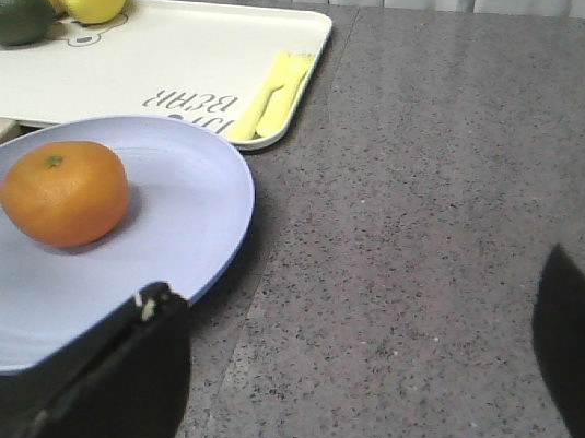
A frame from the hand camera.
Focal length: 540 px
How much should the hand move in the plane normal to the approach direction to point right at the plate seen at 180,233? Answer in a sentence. To line the gripper up with the plate seen at 180,233 in its own frame, it should move 12.0 cm to the left and 10.4 cm down.
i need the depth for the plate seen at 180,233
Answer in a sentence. The photo places the plate seen at 180,233 at a depth of 37.7 cm.
